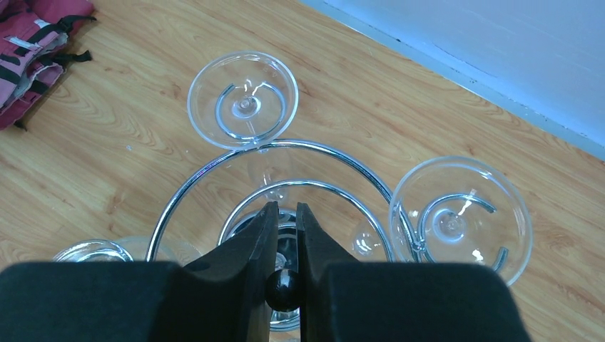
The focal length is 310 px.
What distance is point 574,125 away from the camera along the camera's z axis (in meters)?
0.449

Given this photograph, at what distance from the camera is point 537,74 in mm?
419

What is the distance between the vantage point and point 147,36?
0.481 m

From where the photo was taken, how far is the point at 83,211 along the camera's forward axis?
0.406m

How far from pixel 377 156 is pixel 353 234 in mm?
116

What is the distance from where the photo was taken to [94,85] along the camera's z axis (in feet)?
1.496

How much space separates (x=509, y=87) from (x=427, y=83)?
0.121m

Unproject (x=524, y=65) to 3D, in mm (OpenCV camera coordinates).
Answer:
(311, -144, 419)

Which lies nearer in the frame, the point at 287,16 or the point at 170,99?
the point at 170,99

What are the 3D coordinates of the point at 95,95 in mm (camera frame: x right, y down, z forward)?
(-304, -109, 452)

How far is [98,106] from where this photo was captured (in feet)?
1.467

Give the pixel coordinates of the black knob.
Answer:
[283, 288]

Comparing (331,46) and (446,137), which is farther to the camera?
(331,46)

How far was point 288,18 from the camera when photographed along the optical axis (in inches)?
19.48

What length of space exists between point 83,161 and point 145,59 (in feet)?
0.581

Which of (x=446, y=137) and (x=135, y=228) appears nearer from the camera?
(x=135, y=228)

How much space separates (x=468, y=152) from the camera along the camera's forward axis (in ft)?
1.447

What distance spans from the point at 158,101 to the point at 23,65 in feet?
0.576
